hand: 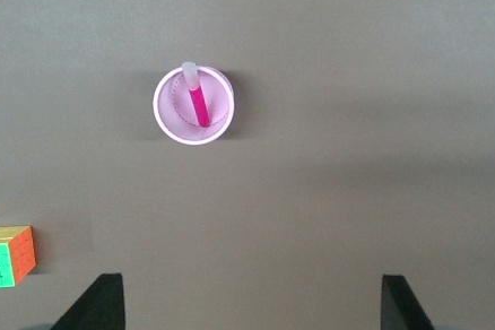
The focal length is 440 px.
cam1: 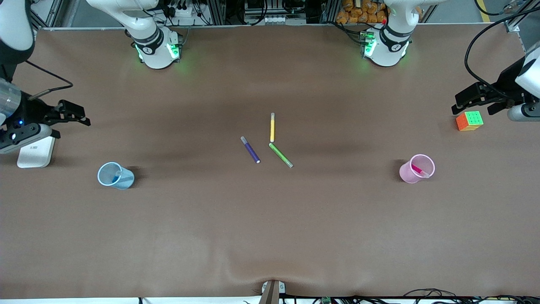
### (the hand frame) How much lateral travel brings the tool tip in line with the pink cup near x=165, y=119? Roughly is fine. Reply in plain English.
My estimate is 12 centimetres to the left.

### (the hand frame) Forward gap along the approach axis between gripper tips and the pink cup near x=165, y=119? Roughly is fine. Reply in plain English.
I'd say 35 centimetres.

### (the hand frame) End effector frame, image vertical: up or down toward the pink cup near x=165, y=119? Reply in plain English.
Camera frame says up.

